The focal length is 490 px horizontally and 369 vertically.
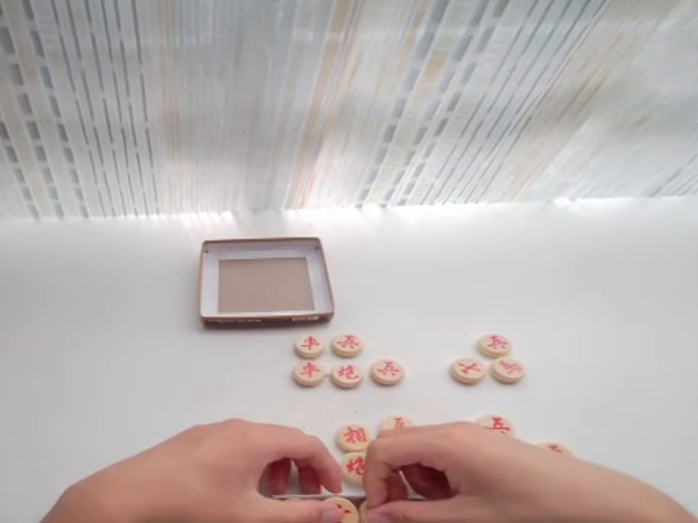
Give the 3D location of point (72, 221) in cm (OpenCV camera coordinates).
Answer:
(-31.4, -6.2, 51.0)

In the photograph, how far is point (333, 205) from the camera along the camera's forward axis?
57.2 cm

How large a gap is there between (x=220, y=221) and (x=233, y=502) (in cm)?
38.9

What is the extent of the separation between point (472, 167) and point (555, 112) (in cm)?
8.8

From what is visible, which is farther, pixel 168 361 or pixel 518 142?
pixel 518 142

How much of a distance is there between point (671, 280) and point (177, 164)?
19.43 inches

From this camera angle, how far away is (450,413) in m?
0.381

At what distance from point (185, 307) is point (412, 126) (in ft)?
0.959

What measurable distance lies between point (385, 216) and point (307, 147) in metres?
0.145

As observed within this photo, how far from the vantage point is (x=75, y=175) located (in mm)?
461

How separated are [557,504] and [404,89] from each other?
39.5 cm

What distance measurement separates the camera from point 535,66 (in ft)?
1.470

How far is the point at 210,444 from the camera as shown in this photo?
0.847ft

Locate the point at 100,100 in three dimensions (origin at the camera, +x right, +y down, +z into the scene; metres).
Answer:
(-0.208, -0.179, 0.388)

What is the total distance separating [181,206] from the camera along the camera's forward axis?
20.96 inches

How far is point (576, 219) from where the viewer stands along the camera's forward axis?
0.604 meters

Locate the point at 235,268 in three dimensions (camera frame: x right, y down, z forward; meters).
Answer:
(-0.114, 0.009, 0.474)

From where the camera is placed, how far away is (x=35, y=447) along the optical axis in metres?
0.314

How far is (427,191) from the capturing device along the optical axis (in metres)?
0.580

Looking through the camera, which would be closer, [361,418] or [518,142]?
[361,418]
